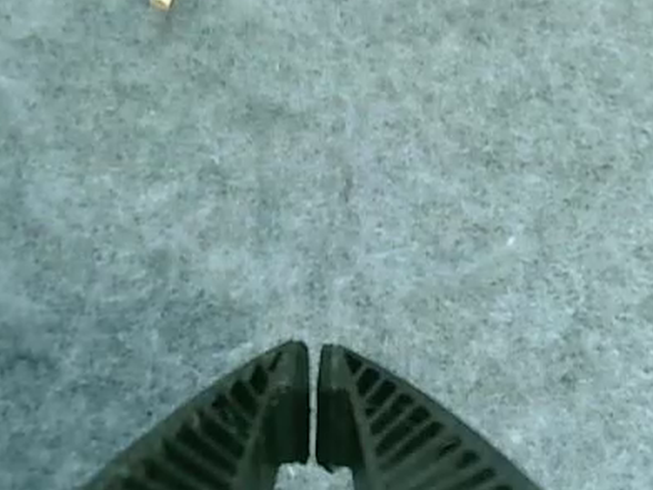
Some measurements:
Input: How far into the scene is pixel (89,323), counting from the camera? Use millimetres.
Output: approximately 171 millimetres
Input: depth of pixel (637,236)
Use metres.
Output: approximately 0.196 metres
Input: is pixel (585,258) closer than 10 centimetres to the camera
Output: no
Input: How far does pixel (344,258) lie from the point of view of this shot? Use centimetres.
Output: approximately 18.4 centimetres
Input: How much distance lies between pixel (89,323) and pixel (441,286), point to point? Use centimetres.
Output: approximately 8.2 centimetres
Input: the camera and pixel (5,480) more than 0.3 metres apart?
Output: no
